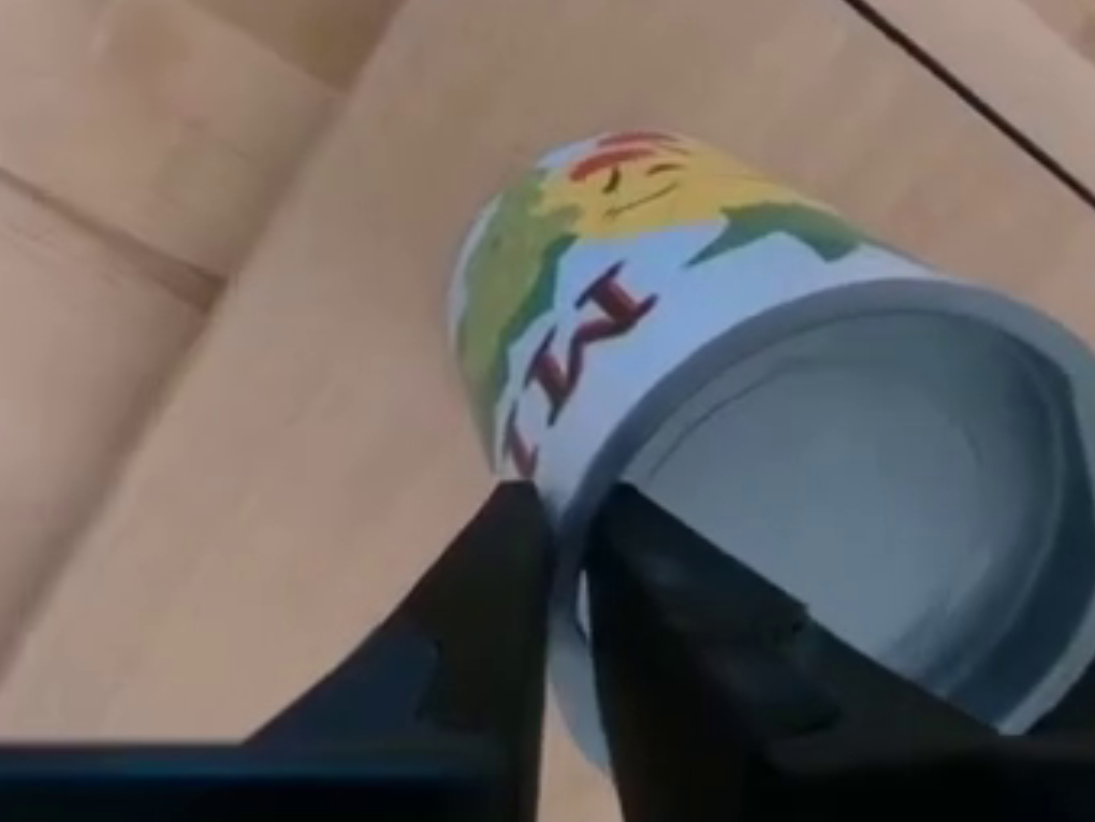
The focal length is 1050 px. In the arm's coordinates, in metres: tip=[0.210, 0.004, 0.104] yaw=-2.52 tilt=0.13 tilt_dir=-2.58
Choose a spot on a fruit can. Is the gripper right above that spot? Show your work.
Fruit can: at (806, 481)
Going straight down, the gripper lands at: (458, 230)
Offset right in the image ≈ 0.027 m
Offset up in the image ≈ 0.000 m
Image right, in the arm's axes = (cos(yaw), sin(yaw)) = (cos(-2.52), sin(-2.52)) = (-0.813, -0.582)
Image up, in the arm's axes = (-sin(yaw), cos(yaw)) = (0.582, -0.813)
Move = offset right · image right + offset up · image up = 0.027 · (-0.813, -0.582) + 0.000 · (0.582, -0.813) = (-0.022, -0.016) m
Goal = tip + move = (0.210, 0.004) + (-0.022, -0.016) = (0.188, -0.012) m
Length of the move = √((-0.022)² + (-0.016)²) = 0.027 m
Lined up (within 0.02 m)? 0.027 ≥ 0.02, so no
